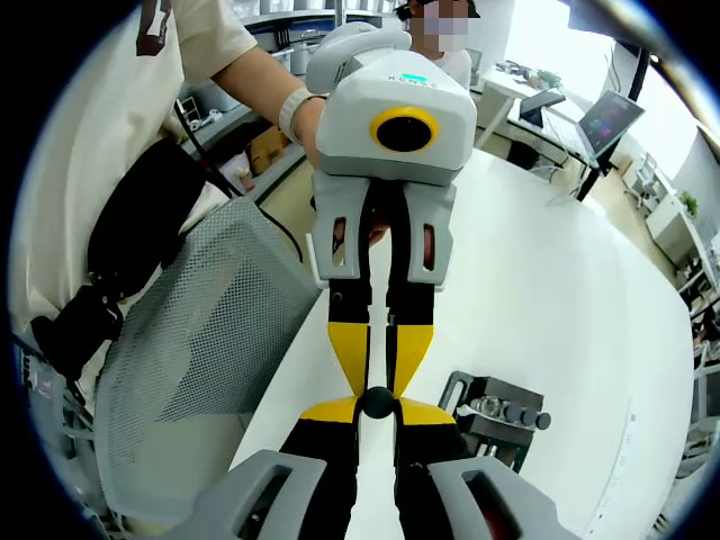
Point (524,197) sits 0.40 metres from the camera.
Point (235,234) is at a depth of 0.21 metres.
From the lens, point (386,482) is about 0.19 metres away.
